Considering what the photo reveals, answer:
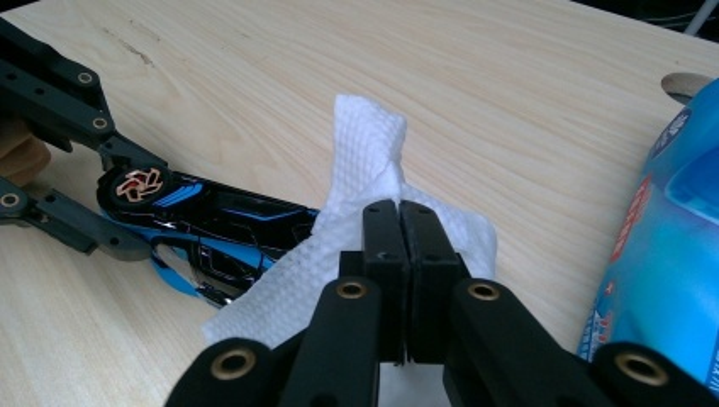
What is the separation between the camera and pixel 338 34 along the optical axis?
331 millimetres

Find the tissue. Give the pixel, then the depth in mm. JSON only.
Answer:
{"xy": [356, 170], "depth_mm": 132}

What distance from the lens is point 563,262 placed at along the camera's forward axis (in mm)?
186

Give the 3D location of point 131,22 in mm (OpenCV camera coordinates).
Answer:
(-222, -176, 357)

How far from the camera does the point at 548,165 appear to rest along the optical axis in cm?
22.7

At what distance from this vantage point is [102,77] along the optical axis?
0.986ft

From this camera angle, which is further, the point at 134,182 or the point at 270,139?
the point at 270,139

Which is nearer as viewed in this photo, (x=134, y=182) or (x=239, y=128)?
(x=134, y=182)

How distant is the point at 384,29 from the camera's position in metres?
0.334

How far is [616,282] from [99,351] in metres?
0.223

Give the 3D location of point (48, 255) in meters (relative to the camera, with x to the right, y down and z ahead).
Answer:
(-0.167, 0.028, 0.196)

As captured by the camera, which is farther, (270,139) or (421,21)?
(421,21)

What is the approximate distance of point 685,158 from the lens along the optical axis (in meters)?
0.164

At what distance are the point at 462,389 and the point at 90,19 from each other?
46.4 centimetres

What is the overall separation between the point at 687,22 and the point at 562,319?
6.053 ft

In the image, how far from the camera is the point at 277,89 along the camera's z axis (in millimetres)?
283

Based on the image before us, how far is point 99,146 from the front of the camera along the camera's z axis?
159 mm

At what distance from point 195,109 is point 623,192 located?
287 millimetres
